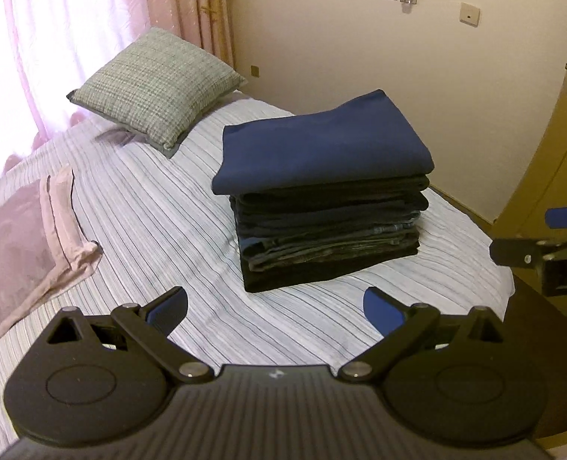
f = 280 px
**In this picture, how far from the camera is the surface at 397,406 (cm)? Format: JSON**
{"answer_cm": 5}

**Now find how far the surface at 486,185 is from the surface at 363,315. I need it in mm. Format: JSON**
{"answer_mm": 1302}

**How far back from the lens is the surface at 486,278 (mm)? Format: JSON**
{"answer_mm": 501}

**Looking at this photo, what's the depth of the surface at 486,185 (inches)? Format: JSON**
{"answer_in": 47}

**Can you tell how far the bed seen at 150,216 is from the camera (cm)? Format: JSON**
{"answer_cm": 58}

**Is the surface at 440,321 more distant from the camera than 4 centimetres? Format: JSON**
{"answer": true}

